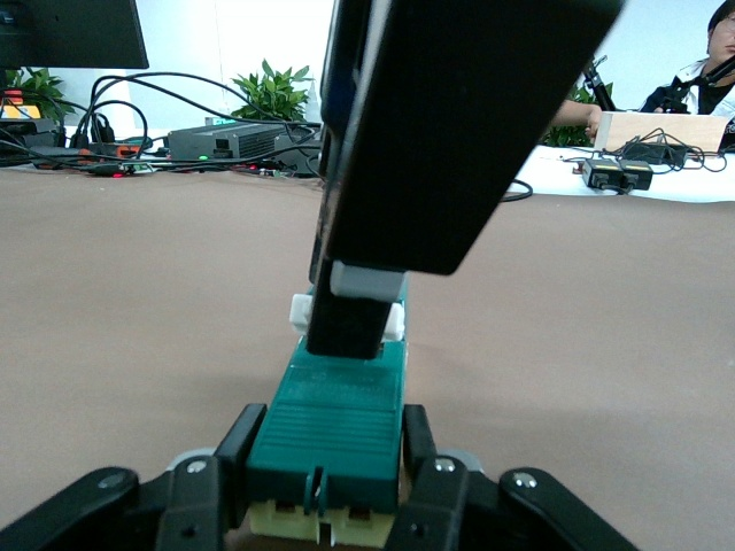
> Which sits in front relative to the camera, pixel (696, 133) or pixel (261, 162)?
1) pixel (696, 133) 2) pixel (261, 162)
2
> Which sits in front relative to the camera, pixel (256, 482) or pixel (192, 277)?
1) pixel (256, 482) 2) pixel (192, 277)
1
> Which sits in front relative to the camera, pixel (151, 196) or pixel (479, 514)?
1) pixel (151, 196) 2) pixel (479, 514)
2
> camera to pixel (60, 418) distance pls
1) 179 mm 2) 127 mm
1
